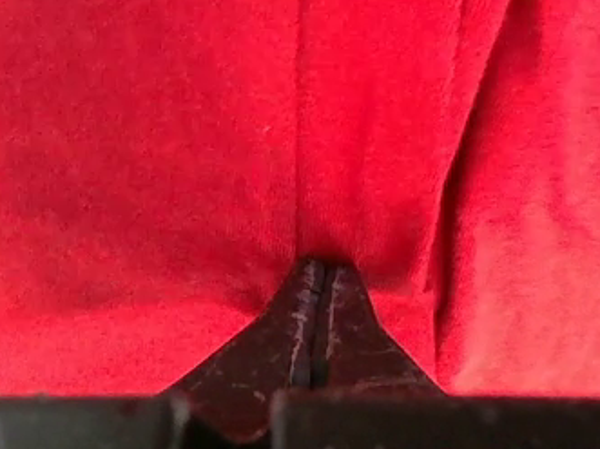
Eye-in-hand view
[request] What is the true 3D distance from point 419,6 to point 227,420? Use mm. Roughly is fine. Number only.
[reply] 72
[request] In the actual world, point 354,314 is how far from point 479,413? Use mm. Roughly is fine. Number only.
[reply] 79
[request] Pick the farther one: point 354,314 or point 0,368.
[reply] point 0,368
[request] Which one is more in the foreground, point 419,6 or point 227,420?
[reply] point 227,420
